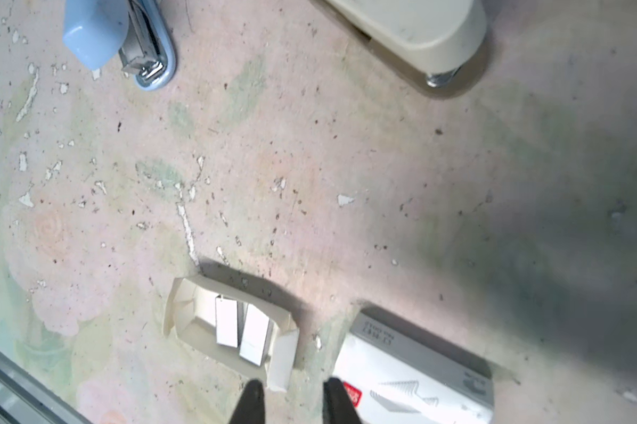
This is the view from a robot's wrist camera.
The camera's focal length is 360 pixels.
I need the distance from the fingertips to the tray at (180, 300). Write numbers in words. Ten centimetres.
